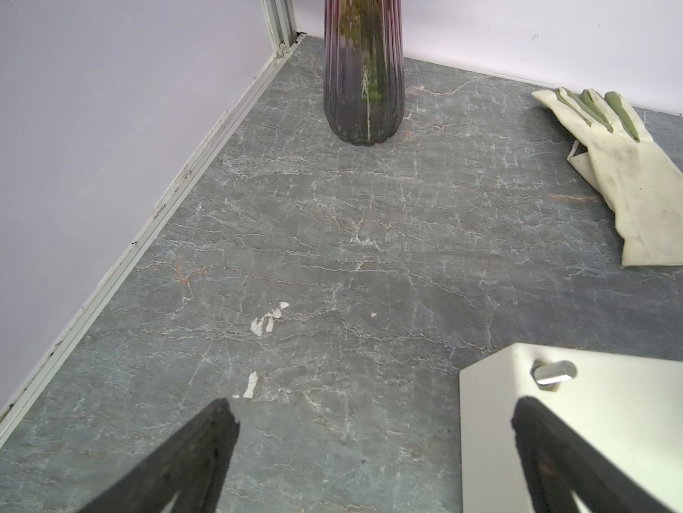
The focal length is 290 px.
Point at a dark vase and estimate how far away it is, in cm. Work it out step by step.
Location: (364, 75)
Edge pixels: (324, 72), (403, 72)
Size in the image = 403 - 324 = 79 px
Actual size ≈ 9.0 cm
Distance = focal length × actual size / size in the image = 290 × 9.0 / 79 = 33.0 cm
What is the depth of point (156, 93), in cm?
32.8
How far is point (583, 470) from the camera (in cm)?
6.5
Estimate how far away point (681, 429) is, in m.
0.14
